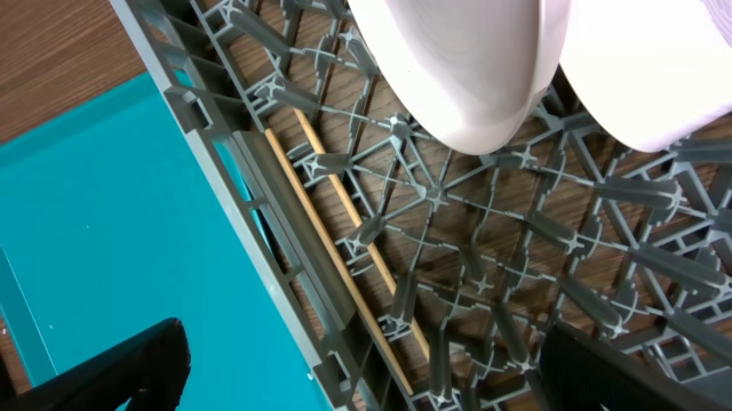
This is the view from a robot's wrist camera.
gripper lateral delta to the white bowl near x=459, y=69 (centimetres):
right by 5.4
end effector approach offset of the white bowl near x=459, y=69 (centimetres):
15.4
the chopsticks near x=333, y=252 left-right offset from the fingertips (centimetres):
left by 2.5
Up/down (gripper camera) from the tool axis to the white bowl near x=459, y=69:
up
TCP to the chopsticks near x=333, y=252 along tool axis (centimetres):
18.3
